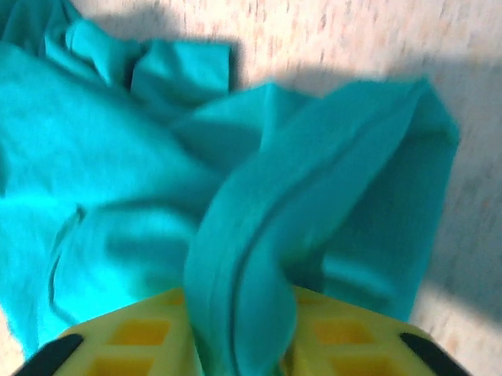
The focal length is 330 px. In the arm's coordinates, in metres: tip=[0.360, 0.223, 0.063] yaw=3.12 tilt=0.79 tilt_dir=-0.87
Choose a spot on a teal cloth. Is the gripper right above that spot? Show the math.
Teal cloth: at (126, 179)
Spot straight below the gripper: (307, 270)
Error right in the picture ~ -0.051 m
Error up in the picture ~ 0.037 m
Picture right, in the arm's axes = (cos(yaw), sin(yaw)) = (cos(3.12), sin(3.12)) = (-1.000, 0.022)
Picture up, in the arm's axes = (-sin(yaw), cos(yaw)) = (-0.022, -1.000)
Move = error right * picture right + error up * picture up = -0.051 * (-1.000, 0.022) + 0.037 * (-0.022, -1.000) = (0.050, -0.038) m
New position = tip + move = (0.360, 0.223) + (0.050, -0.038) = (0.410, 0.185) m
Distance to move = sqrt(0.050**2 + (-0.038)**2) = 0.063 m
Lined up (within 0.02 m)? 0.063 >= 0.02, so no
